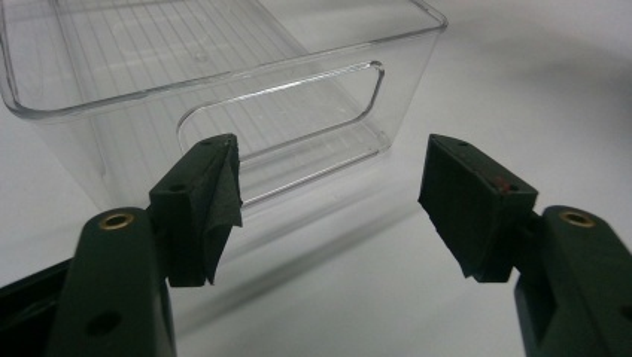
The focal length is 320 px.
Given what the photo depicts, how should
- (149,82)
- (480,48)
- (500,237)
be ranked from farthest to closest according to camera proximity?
(480,48) → (149,82) → (500,237)

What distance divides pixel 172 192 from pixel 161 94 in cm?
3.3

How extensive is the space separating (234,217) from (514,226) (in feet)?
0.23

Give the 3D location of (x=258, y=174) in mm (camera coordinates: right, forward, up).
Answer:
(-30, 172, 2)

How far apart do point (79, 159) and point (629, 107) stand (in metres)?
0.37

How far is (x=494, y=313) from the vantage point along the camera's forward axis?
0.14 m

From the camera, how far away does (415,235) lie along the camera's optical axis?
162 mm

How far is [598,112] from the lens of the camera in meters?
0.25

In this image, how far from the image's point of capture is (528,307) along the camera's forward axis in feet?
0.23

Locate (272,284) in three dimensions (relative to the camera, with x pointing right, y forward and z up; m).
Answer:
(-0.018, 0.138, -0.046)

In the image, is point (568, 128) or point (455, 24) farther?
point (455, 24)

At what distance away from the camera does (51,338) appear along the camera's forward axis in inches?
1.82

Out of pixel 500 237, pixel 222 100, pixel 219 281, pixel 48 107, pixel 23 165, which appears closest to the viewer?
pixel 500 237

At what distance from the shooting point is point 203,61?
0.743 ft

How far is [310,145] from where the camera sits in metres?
0.19

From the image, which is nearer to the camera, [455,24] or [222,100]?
[222,100]

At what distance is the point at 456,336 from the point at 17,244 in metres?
0.19

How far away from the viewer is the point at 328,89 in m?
0.22

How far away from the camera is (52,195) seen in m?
0.15

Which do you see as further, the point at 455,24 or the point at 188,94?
the point at 455,24

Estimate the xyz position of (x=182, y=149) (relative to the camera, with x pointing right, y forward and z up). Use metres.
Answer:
(-0.044, 0.107, 0.009)

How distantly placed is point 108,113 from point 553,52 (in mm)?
376

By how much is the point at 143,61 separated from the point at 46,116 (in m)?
0.16
